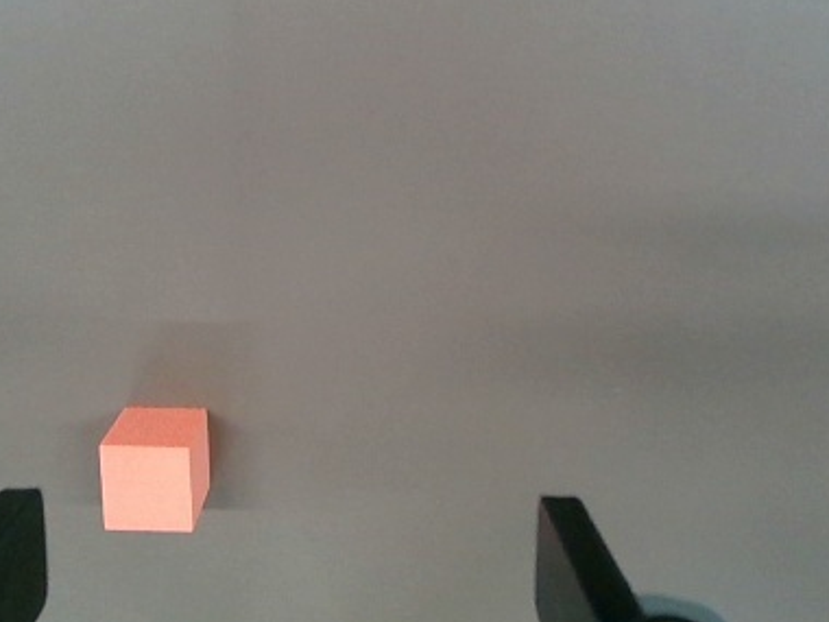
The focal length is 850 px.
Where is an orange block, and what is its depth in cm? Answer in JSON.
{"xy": [153, 450], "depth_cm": 55.5}
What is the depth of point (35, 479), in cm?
62.2
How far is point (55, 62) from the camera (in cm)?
55.5
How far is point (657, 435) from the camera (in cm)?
60.4
